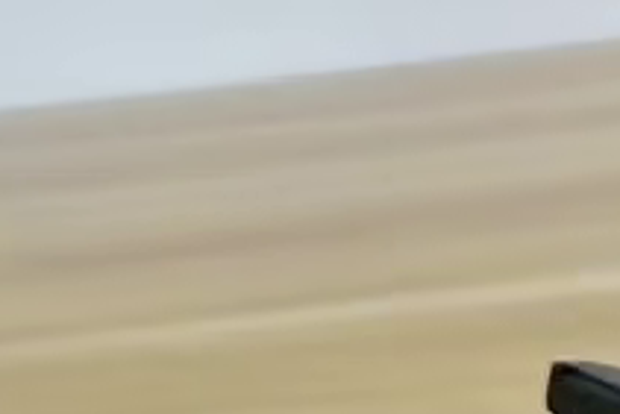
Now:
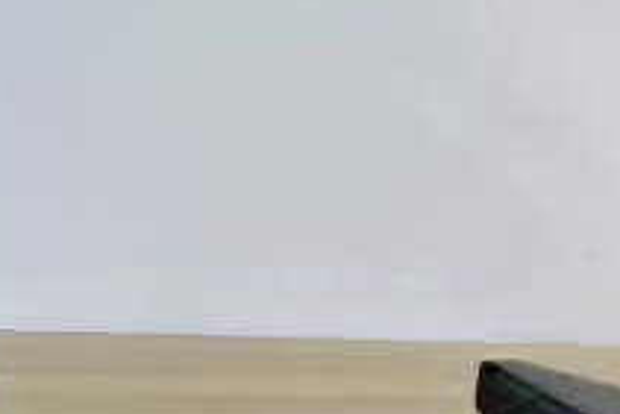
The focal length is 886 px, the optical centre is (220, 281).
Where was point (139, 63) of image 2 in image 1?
out of view
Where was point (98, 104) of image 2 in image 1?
out of view
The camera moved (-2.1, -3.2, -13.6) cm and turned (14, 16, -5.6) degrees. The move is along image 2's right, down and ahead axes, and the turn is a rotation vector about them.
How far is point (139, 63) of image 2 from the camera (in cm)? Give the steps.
In image 1: out of view, so can't triangulate
Estimated depth ≈ 68.9 cm
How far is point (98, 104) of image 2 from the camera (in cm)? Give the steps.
In image 1: out of view, so can't triangulate
Estimated depth ≈ 68.5 cm
